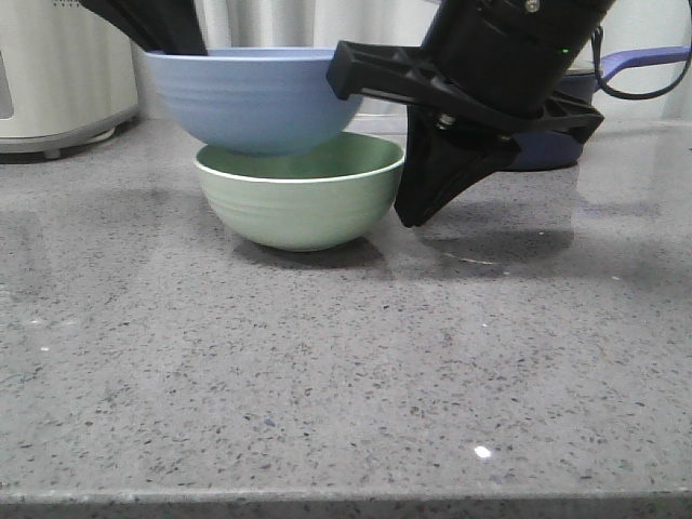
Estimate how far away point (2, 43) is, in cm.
47.2
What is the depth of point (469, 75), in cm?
24.2
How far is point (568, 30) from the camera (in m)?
0.222
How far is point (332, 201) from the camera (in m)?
0.284
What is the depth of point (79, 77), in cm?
53.7
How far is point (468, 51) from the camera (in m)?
0.239
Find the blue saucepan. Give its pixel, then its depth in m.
(544, 148), 0.488 m
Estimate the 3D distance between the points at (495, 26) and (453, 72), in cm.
2.7
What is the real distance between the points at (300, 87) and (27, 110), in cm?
35.7
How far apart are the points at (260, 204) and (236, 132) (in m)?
0.040
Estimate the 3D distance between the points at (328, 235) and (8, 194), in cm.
39.3
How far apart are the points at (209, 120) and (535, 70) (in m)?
0.162
